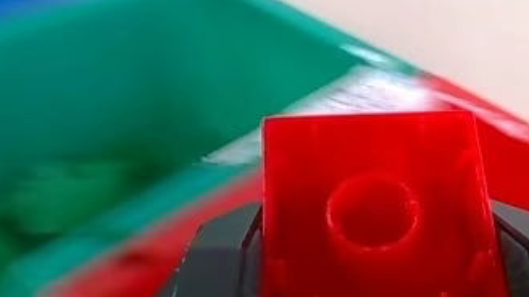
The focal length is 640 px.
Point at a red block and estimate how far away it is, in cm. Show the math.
Position in the image: (381, 241)
Edge pixels: (263, 242), (493, 233)
Apparent size = √((493 - 263)² + (242 - 233)²) = 230 px
Real size ≈ 3.0 cm
Depth = focal length × real size / apparent size = 640 × 3.0 / 230 = 8.3 cm
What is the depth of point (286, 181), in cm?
8.9
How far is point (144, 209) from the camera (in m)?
0.155
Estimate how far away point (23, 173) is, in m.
0.240
